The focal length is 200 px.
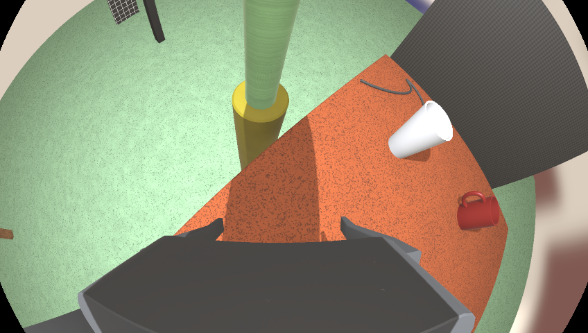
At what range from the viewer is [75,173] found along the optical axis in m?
0.66

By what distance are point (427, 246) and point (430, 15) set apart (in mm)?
708

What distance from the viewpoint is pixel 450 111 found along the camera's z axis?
1.984 feet

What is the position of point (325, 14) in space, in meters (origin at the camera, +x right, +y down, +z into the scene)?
(0.310, -1.489, 1.516)

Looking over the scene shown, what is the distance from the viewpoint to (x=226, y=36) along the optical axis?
3.825ft

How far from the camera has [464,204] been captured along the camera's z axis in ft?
1.04

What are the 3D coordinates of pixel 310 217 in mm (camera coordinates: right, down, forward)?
(24, 71, 268)

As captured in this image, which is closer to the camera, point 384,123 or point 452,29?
point 384,123

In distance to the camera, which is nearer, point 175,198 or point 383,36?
point 175,198

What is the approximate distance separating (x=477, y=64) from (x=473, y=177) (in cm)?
40.1

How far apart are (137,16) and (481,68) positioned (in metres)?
2.59

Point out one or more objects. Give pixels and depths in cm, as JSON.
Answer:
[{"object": "mug", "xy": [478, 211], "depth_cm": 27.7}, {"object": "cup", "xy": [421, 131], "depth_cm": 24.8}]

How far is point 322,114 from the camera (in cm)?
32.4

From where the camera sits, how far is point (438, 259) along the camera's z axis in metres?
0.29

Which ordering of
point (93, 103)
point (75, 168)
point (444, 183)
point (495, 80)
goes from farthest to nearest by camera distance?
point (93, 103) > point (75, 168) > point (495, 80) > point (444, 183)

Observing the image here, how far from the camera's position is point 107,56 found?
91.7 centimetres

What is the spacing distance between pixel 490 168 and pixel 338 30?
160.1 centimetres

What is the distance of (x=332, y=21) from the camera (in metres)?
1.49
